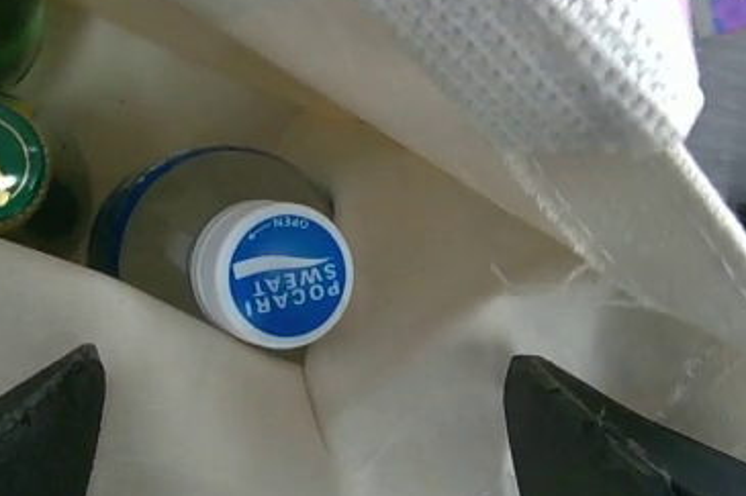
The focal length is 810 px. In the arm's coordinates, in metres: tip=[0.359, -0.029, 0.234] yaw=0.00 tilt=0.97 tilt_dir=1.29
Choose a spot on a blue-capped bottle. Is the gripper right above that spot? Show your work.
Blue-capped bottle: at (225, 233)
Spot straight below the gripper: (294, 361)
Gap right in the image ≈ -0.013 m
Gap up in the image ≈ 0.025 m
Image right, in the arm's axes = (cos(yaw), sin(yaw)) = (cos(0.00), sin(0.00)) = (1.000, 0.000)
Image up, in the arm's axes = (-sin(yaw), cos(yaw)) = (0.000, 1.000)
Move = gap right · image right + gap up · image up = -0.013 · (1.000, 0.000) + 0.025 · (0.000, 1.000) = (-0.013, 0.025) m
Goal = tip + move = (0.359, -0.029) + (-0.013, 0.025) = (0.346, -0.004) m
Distance to move = √((-0.013)² + 0.025²) = 0.028 m
Lined up (within 0.02 m)? 0.028 ≥ 0.02, so no
